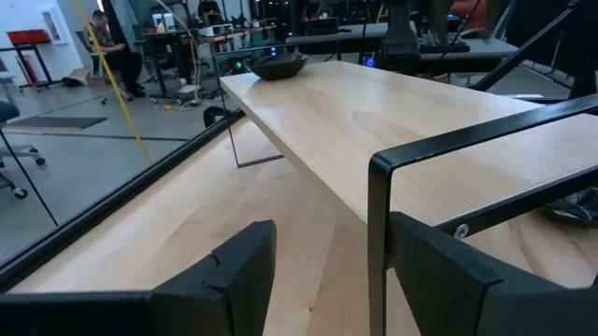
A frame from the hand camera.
Q: Nearer to camera: the spot at x=155, y=189, or the spot at x=531, y=315?
A: The spot at x=531, y=315 is nearer the lens.
Q: Determine whether the spot at x=122, y=148 is positioned farther from the camera than the spot at x=189, y=93.
A: no
Q: Is it the case that the spot at x=21, y=98 lies farther from the camera than the spot at x=334, y=251?
A: yes
